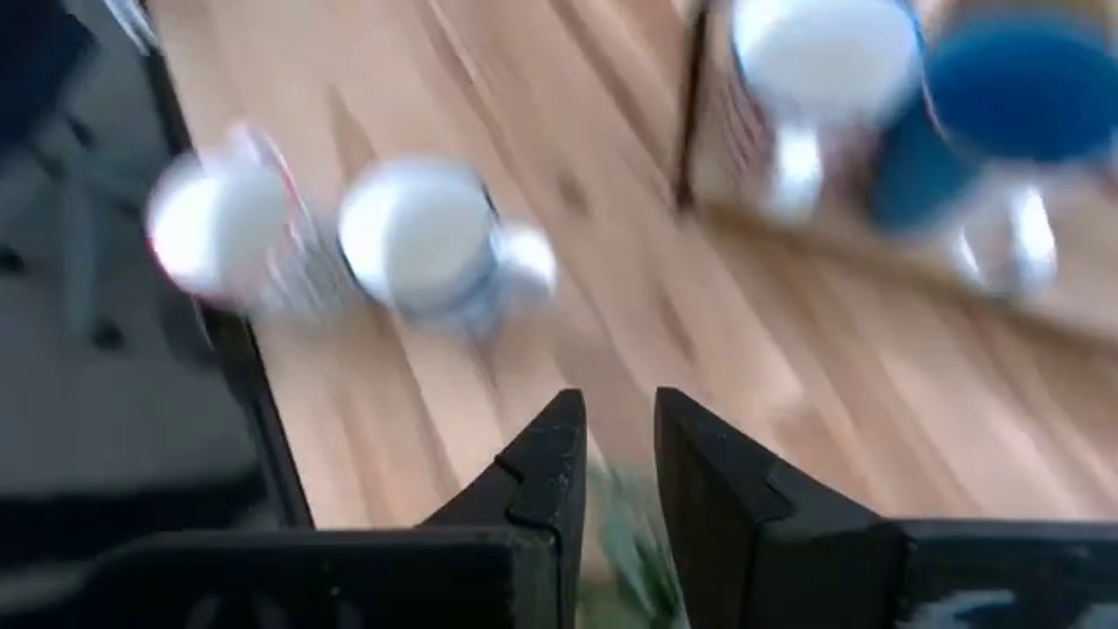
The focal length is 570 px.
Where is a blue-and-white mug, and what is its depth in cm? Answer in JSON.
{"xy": [448, 262], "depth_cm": 28.7}
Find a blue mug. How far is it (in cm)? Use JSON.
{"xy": [1007, 121], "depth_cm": 27.3}
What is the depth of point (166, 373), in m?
1.230
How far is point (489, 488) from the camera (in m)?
0.067
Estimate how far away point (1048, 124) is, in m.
0.251
